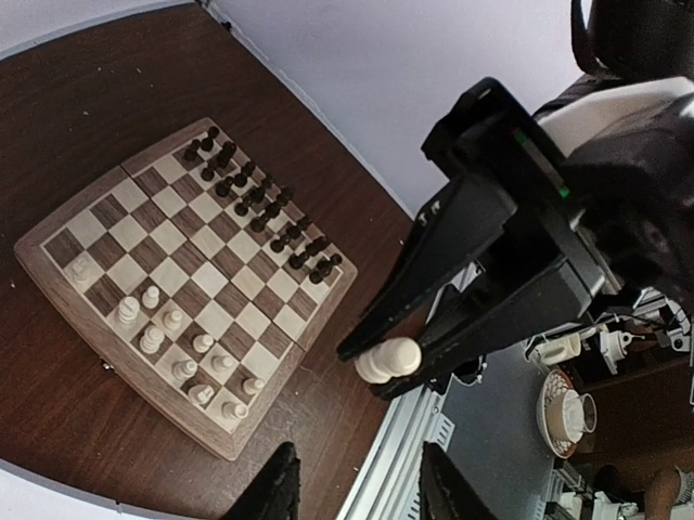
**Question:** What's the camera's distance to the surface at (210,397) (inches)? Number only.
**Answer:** 12.0

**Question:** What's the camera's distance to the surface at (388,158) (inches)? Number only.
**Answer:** 25.6

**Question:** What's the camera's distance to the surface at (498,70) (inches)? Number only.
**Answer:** 18.6

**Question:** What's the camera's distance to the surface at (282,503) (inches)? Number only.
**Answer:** 2.8

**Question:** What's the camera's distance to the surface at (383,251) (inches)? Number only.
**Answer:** 22.2

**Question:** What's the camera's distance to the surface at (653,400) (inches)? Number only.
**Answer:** 73.2

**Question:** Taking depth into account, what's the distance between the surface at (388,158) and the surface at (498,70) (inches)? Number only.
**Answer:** 10.1

